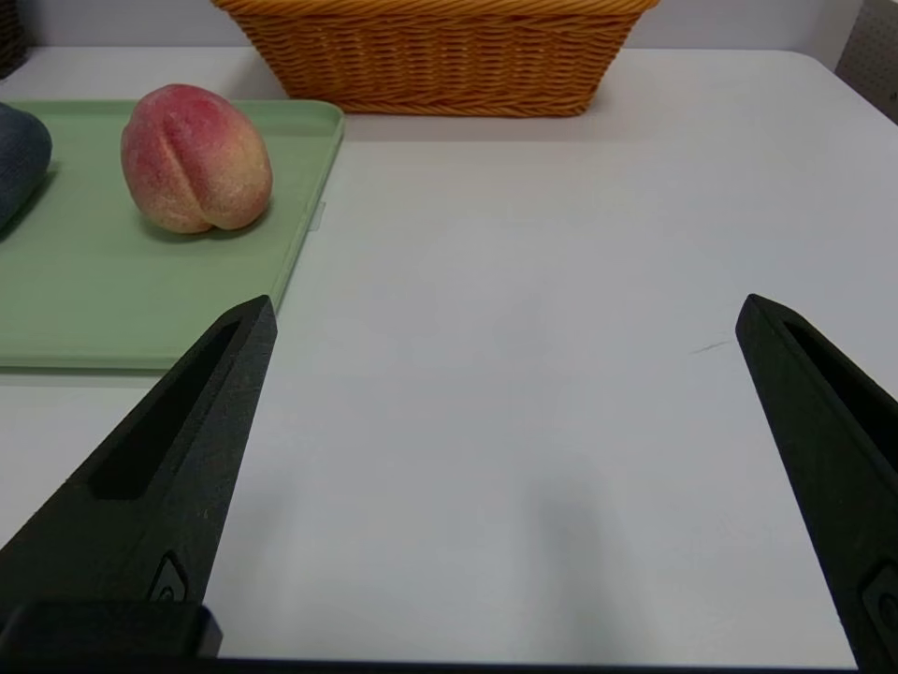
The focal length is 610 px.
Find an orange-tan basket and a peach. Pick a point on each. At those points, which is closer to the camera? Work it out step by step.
Orange-tan basket: at (403, 57), depth ≈ 41.6 cm
Peach: at (195, 155), depth ≈ 29.0 cm
Compare the depths: 29.0 < 41.6
Closer: peach
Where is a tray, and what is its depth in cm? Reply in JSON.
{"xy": [95, 291], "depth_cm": 29.7}
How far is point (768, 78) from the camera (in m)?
0.513
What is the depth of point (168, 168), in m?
0.291
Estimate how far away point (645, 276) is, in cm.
30.9
